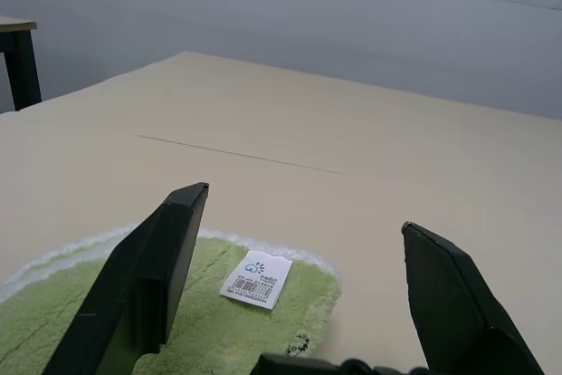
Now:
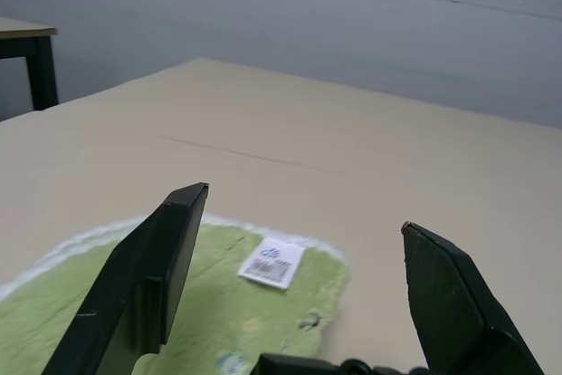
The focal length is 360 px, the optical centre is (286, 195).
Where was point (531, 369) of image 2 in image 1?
on the gripper
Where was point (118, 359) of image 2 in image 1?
on the gripper
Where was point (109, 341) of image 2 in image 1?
on the gripper
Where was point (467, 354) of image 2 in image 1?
on the gripper
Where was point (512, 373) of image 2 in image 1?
on the gripper
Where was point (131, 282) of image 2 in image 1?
on the gripper
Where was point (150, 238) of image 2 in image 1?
on the gripper
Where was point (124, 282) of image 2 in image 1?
on the gripper
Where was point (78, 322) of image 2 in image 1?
on the gripper
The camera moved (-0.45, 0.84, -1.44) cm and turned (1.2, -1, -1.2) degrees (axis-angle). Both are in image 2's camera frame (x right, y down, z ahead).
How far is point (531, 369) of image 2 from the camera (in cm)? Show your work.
Same point in image 1: it moves with the camera, so can't triangulate
Estimated depth ≈ 7.1 cm
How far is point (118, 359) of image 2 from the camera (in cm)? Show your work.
Same point in image 1: it moves with the camera, so can't triangulate
Estimated depth ≈ 6.8 cm
